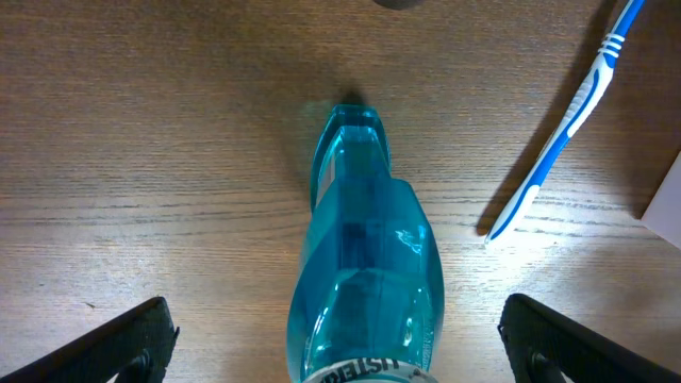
1. Determine how far the end effector tips are from the blue bottle. (in cm)
2 cm
